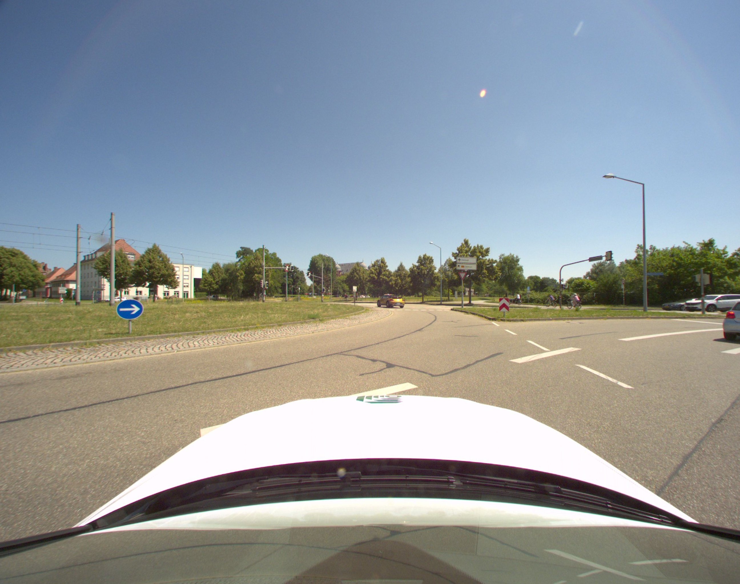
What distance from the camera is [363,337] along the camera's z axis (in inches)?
361

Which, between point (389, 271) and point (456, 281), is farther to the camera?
point (389, 271)

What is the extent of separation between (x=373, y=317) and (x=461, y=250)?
31.9 meters

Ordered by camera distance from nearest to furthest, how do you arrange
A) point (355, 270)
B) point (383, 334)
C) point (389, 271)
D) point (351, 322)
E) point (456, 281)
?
point (383, 334), point (351, 322), point (456, 281), point (389, 271), point (355, 270)

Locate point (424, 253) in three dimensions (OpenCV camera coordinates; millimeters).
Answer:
(9164, -6650, 50997)

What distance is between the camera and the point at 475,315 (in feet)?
58.0

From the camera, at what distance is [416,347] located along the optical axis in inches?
298

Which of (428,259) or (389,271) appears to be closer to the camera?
(428,259)

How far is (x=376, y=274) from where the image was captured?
56.8 metres

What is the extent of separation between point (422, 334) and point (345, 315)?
7233mm

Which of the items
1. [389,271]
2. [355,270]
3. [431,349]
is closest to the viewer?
[431,349]

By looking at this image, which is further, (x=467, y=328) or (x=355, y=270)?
(x=355, y=270)

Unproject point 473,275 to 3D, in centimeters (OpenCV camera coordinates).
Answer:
(1464, -225, 4132)

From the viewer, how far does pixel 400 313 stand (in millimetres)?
19954

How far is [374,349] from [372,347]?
0.30 m

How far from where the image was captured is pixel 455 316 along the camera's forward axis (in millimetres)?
17539

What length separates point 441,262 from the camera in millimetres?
47333

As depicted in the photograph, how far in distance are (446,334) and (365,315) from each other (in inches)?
296

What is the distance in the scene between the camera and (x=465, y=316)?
1740 cm

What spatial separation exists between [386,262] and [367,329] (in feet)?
157

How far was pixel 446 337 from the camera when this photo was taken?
30.5 feet

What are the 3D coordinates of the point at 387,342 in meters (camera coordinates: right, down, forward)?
(0.38, 1.56, 8.46)

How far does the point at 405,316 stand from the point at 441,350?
10.8m
